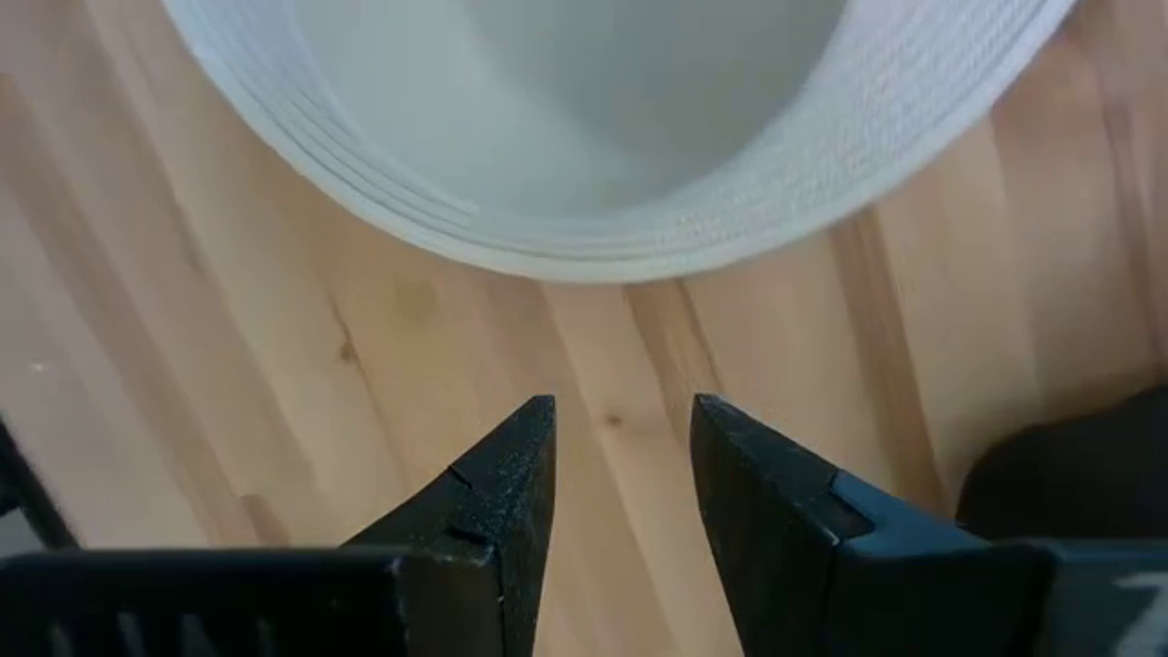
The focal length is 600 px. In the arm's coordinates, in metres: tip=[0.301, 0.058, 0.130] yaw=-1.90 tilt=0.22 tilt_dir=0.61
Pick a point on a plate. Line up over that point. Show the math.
Plate: pixel (913, 166)
Spot straight below the gripper: (671, 300)
Gap right in the picture: about 0.086 m
Gap up in the picture: about 0.053 m
Picture right, in the arm's axes = (cos(yaw), sin(yaw)) = (cos(-1.90), sin(-1.90)) = (-0.323, -0.946)
Picture up, in the arm's axes = (-sin(yaw), cos(yaw)) = (0.946, -0.323)
Move = gap right * picture right + gap up * picture up = 0.086 * (-0.323, -0.946) + 0.053 * (0.946, -0.323) = (0.022, -0.098) m
New position = tip + move = (0.301, 0.058) + (0.022, -0.098) = (0.323, -0.040) m
Distance to move = sqrt(0.022^2 + (-0.098)^2) = 0.100 m
Lined up before the move (within 0.02 m)? 0.100 >= 0.02, so no
